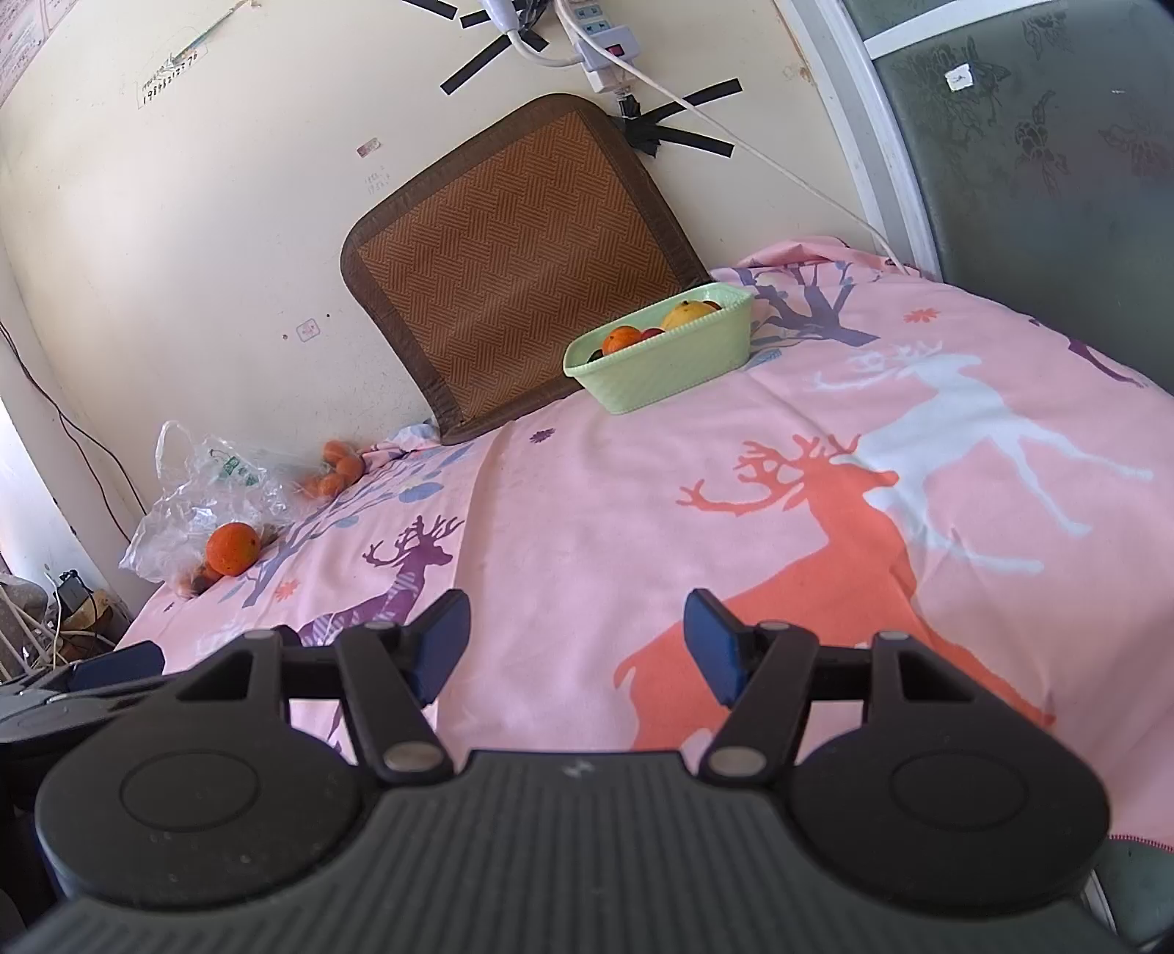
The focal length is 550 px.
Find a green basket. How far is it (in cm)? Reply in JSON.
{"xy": [661, 371], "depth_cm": 43.5}
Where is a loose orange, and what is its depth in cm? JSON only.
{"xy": [232, 549], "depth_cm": 55.6}
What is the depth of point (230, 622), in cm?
44.7
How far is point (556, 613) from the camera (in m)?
0.271
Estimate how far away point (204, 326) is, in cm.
66.7
